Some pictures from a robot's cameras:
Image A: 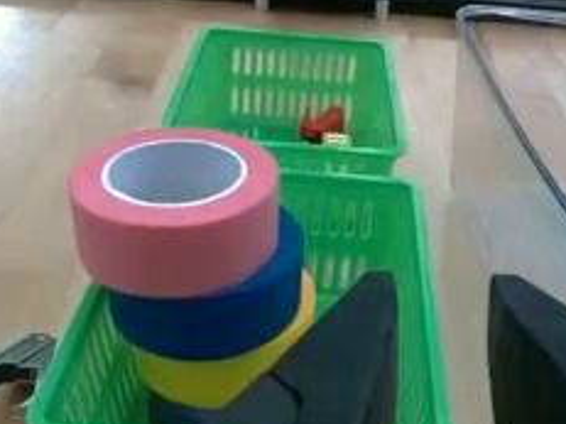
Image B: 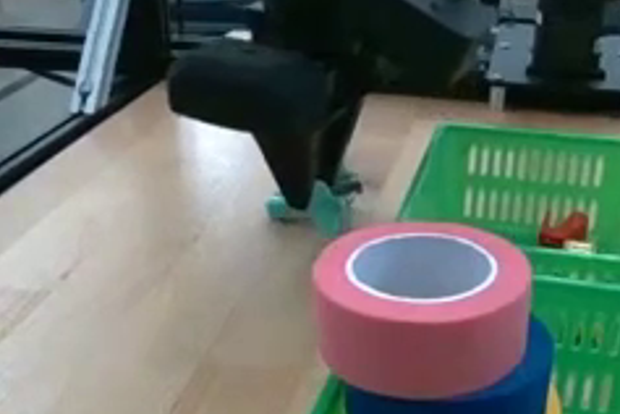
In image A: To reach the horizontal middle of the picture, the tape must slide right.
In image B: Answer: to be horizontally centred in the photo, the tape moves left.
